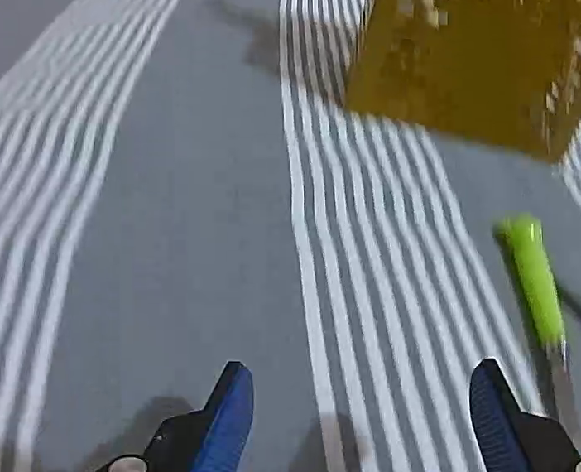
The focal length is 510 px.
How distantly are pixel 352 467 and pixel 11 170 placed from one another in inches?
7.82

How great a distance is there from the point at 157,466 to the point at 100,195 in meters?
0.160

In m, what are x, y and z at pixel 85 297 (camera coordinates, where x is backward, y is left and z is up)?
(-0.177, 0.076, -0.022)

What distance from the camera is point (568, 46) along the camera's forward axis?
0.256 m

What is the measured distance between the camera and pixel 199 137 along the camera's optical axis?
0.261m

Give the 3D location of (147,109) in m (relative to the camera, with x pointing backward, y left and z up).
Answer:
(-0.273, 0.081, 0.070)

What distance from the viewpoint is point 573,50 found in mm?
257

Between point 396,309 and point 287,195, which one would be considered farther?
point 287,195

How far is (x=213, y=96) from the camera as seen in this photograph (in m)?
0.294

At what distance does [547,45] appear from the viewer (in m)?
0.259

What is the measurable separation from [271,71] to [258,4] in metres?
0.139

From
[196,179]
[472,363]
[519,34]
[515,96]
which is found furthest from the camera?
[515,96]

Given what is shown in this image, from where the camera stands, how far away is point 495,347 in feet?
0.619

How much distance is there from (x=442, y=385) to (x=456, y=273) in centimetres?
6.2

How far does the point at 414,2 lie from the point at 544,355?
0.645 ft

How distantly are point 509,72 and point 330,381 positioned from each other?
0.710ft

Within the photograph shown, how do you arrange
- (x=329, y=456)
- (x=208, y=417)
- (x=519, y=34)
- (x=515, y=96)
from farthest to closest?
(x=515, y=96), (x=519, y=34), (x=329, y=456), (x=208, y=417)

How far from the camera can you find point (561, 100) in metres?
0.280

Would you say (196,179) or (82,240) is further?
(196,179)

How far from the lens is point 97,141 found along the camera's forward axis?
0.806 feet

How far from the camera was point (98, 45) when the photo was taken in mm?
324

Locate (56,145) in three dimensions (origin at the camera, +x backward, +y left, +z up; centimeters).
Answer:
(-23.8, 12.0, 4.6)

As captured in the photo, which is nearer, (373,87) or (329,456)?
(329,456)
